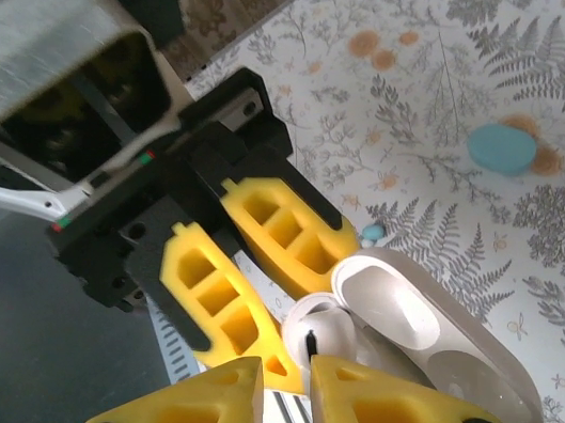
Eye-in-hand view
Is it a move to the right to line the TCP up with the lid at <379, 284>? Yep
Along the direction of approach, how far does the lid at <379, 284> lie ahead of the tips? The lid at <379, 284>: 1.7 centimeters.
